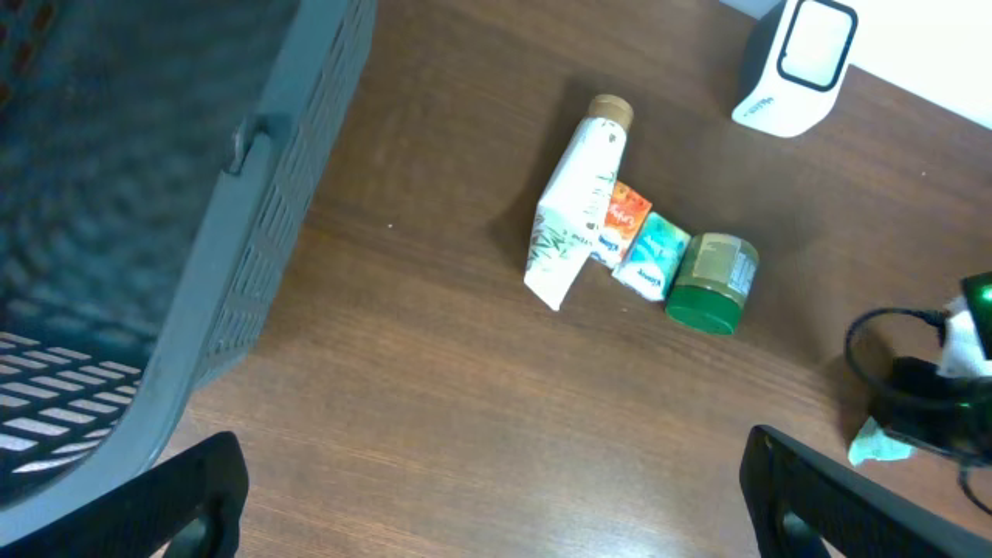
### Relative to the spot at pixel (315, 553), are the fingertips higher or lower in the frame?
higher

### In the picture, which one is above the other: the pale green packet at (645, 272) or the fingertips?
the pale green packet at (645, 272)

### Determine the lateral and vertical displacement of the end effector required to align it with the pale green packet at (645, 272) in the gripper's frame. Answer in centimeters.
14 cm right, 14 cm down

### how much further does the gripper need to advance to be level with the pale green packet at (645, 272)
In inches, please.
15 in

